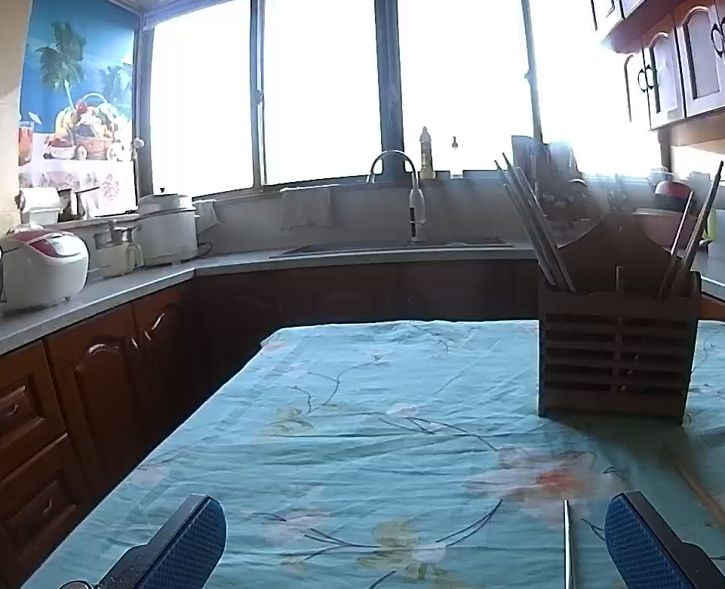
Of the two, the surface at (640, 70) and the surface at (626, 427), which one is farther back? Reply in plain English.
The surface at (640, 70), by depth.
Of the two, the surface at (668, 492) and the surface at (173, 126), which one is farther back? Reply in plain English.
The surface at (173, 126), by depth.
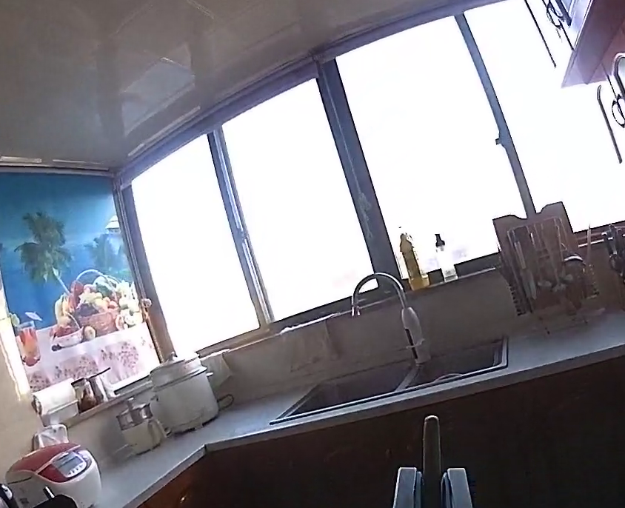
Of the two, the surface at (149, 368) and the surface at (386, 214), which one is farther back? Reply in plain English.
The surface at (149, 368), by depth.
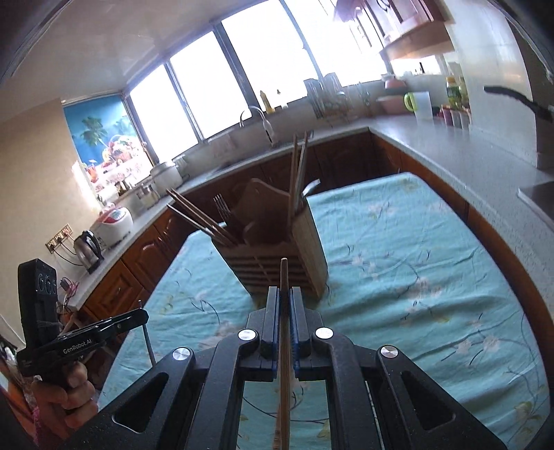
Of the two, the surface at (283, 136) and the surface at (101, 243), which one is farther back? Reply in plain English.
The surface at (283, 136), by depth.
